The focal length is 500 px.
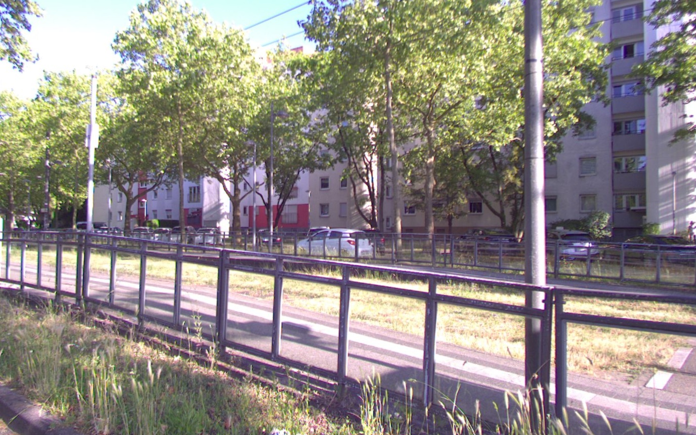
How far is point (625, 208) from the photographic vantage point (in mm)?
39751

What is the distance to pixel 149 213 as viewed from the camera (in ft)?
223

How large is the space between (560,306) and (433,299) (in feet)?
7.04

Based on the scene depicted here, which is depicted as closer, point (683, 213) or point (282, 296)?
point (282, 296)

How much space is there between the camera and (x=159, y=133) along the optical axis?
28399 millimetres

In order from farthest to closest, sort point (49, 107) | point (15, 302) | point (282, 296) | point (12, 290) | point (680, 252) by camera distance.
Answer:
1. point (49, 107)
2. point (680, 252)
3. point (282, 296)
4. point (12, 290)
5. point (15, 302)

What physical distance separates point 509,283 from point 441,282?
1602 mm

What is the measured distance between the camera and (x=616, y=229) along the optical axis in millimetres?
39746

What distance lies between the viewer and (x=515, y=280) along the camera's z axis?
1214 cm

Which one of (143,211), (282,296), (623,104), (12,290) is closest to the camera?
(12,290)

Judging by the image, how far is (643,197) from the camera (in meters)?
41.9

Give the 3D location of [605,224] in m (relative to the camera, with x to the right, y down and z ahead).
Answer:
(16.86, 0.46, 35.19)

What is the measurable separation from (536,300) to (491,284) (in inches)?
79.9

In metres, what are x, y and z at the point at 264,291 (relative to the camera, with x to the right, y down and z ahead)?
(-1.85, 1.59, 10.95)

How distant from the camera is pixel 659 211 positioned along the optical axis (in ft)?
113

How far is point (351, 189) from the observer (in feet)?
152

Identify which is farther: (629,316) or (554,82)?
(629,316)

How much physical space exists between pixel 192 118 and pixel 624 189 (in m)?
31.5

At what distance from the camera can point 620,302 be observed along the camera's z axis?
387 inches

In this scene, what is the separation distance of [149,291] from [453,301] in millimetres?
5286

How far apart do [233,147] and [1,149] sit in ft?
71.5

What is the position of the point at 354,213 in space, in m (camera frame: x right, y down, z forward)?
(0.45, -0.38, 46.06)

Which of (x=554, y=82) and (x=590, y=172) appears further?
(x=590, y=172)
